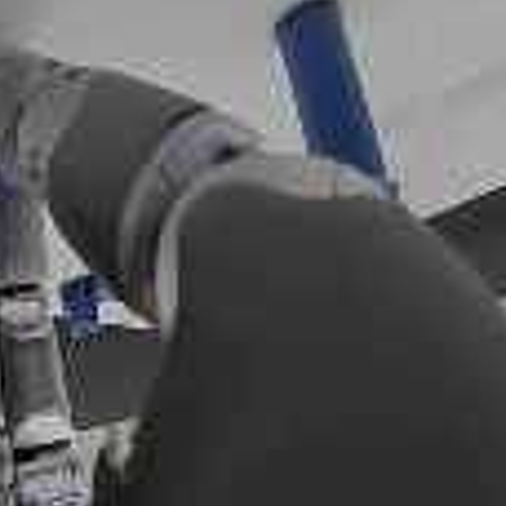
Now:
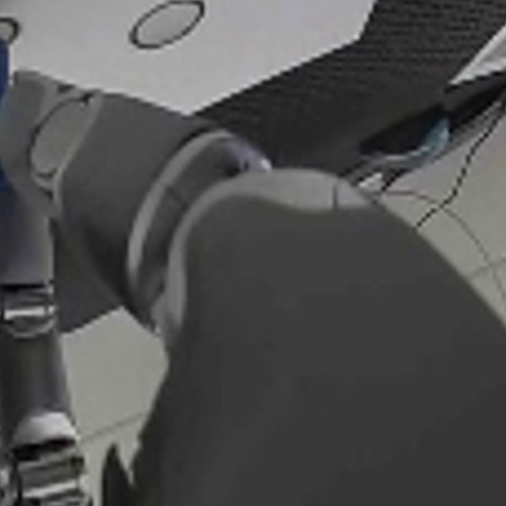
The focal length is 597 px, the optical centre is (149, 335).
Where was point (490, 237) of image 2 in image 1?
out of view
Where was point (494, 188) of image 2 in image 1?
out of view
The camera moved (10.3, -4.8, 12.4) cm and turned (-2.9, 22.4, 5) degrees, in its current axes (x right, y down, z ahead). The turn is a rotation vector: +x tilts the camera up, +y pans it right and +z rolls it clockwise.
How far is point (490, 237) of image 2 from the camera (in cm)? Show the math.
In image 1: out of view, so can't triangulate
Depth ≈ 127.3 cm
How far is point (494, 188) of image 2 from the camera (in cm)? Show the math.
In image 1: out of view, so can't triangulate
Depth ≈ 126.4 cm
